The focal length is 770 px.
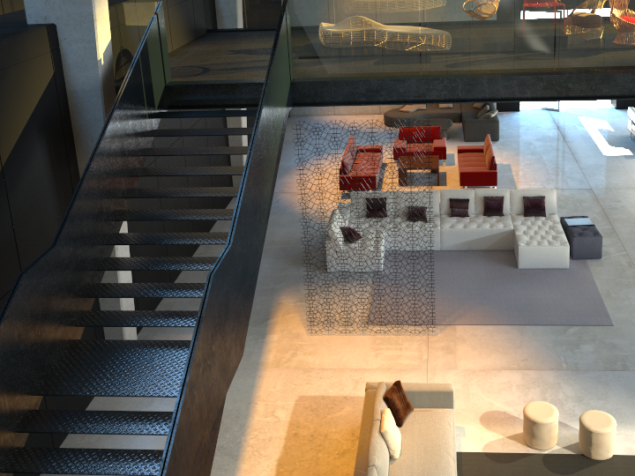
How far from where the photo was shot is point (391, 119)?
2174 centimetres

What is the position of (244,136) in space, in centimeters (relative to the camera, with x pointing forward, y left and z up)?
(1700, 160, 224)

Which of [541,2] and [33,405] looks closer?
[33,405]

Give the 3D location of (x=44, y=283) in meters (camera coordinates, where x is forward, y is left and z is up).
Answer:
(7.54, 2.55, -0.40)

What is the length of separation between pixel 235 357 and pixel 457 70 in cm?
917

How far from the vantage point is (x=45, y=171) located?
30.3ft

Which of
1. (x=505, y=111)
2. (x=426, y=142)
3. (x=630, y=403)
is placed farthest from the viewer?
(x=505, y=111)

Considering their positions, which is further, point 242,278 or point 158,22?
point 158,22

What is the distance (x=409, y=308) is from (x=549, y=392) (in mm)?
2420

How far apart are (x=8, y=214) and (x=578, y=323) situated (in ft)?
25.8

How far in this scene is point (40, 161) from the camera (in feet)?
29.9

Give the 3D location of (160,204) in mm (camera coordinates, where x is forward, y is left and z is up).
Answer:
(12928, 2575, 574)

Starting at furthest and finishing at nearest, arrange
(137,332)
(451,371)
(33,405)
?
(137,332) > (451,371) > (33,405)

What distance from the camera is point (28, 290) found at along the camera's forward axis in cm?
727

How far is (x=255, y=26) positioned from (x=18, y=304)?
2478cm

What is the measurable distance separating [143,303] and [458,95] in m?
5.82

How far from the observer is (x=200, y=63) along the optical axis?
1209 cm

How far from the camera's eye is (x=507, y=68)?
13905mm

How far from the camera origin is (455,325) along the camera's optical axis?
38.4ft

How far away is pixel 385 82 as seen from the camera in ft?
33.3

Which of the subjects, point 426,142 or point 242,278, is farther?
point 426,142

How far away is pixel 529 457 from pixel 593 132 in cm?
1331

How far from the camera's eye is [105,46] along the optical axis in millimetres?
9551
